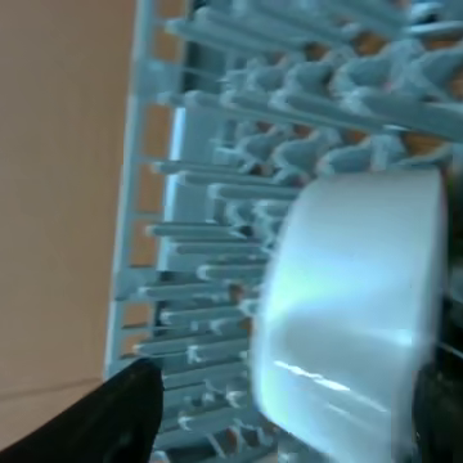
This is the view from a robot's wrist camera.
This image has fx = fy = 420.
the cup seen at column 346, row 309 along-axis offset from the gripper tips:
1.1 inches
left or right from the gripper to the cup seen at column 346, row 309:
right
